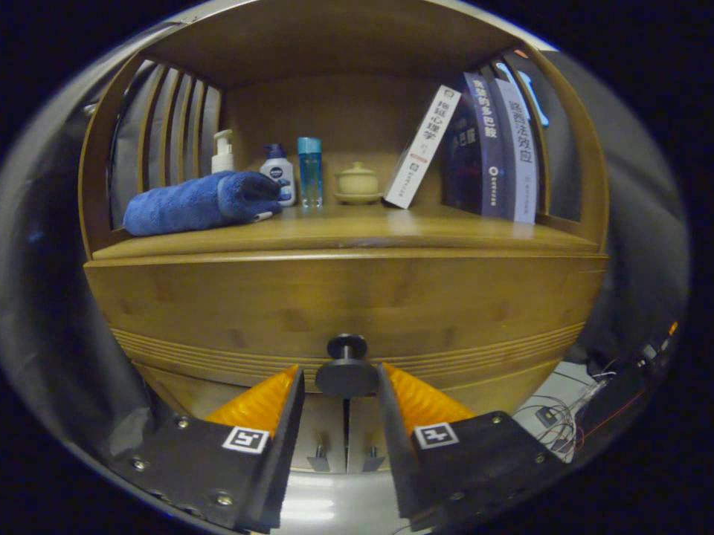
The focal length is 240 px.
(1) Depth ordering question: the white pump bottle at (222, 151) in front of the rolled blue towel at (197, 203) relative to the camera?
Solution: no
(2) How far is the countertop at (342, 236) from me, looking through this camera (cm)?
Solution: 14.9 centimetres
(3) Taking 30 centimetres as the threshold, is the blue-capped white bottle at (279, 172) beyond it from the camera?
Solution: yes
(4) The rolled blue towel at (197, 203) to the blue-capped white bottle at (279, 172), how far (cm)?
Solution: 22.8 centimetres
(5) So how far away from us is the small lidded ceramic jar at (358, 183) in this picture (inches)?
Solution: 14.2 inches
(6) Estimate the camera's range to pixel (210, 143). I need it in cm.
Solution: 36.1 centimetres
